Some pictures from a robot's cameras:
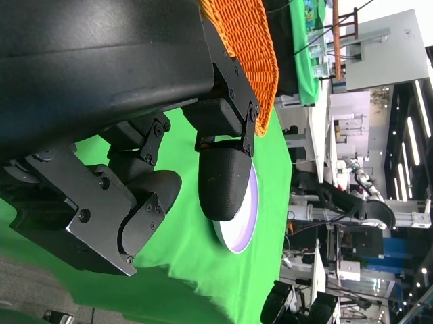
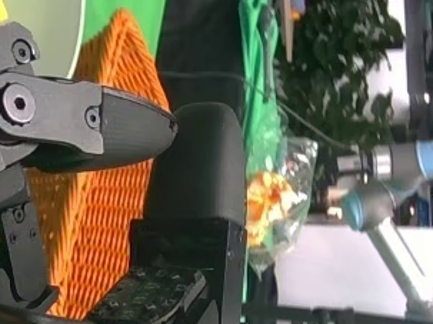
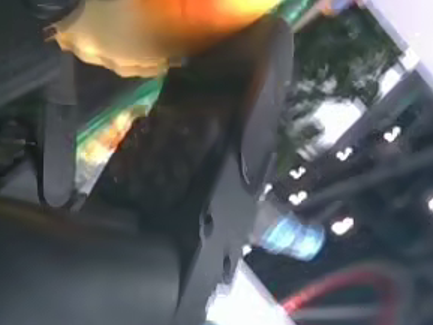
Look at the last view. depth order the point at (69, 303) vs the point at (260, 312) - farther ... the point at (260, 312)
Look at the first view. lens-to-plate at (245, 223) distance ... 55cm
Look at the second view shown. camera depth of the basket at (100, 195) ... 55cm
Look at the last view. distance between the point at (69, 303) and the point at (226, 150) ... 5cm
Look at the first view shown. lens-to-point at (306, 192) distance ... 219cm
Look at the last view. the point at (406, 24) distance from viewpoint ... 253cm
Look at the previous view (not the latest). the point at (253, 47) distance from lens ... 118cm
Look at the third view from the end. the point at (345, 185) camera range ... 293cm
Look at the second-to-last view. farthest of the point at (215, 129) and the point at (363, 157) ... the point at (363, 157)
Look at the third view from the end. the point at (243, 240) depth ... 52cm
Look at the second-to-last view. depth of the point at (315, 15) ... 465cm
